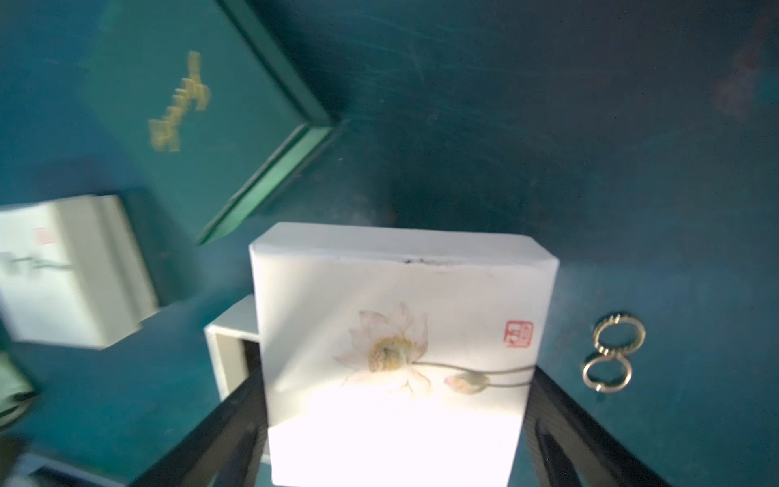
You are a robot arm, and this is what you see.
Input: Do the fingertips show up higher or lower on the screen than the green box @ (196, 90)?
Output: lower
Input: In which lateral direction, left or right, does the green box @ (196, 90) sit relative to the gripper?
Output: left
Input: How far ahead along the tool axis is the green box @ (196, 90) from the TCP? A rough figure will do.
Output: roughly 2 inches
